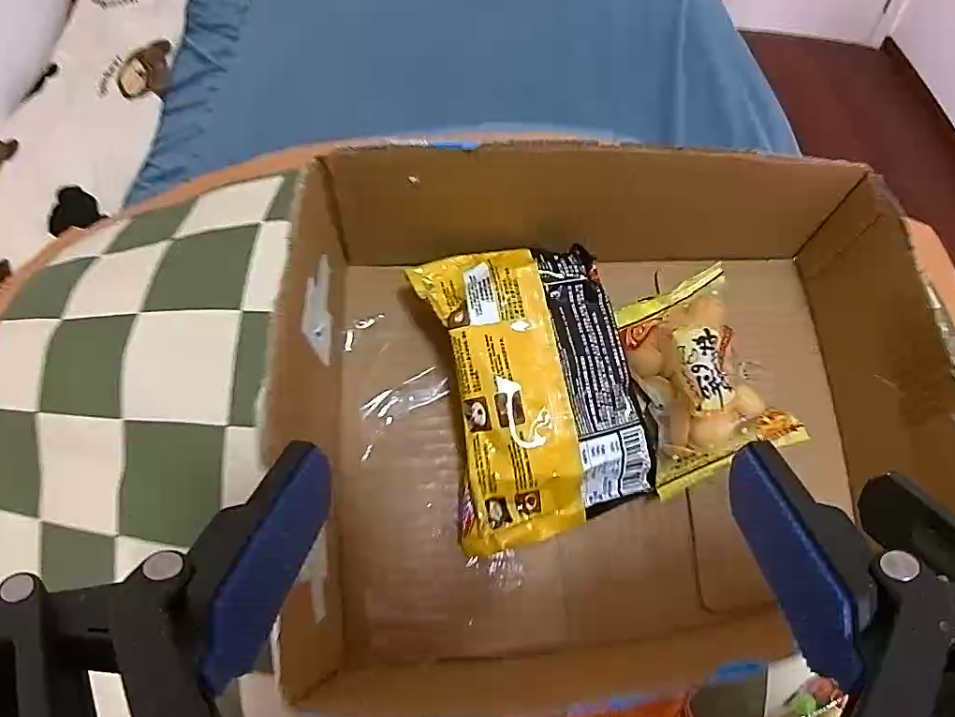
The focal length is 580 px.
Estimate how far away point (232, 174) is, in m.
0.42
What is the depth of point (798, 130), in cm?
155.7
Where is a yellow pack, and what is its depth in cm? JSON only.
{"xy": [556, 426], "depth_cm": 28.2}
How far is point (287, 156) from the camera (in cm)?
43.1
